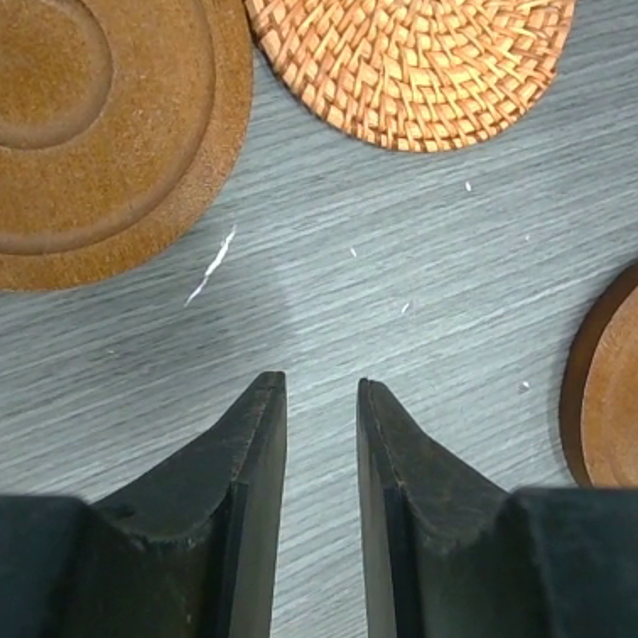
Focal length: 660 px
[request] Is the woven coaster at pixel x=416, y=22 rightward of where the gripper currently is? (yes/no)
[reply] Yes
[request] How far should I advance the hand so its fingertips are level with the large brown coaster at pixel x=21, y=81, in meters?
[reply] 0.059 meters
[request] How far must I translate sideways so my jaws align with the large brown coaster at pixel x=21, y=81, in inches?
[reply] 2.8 inches to the left
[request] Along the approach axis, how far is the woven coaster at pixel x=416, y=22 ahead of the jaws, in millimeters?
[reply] 100 millimeters
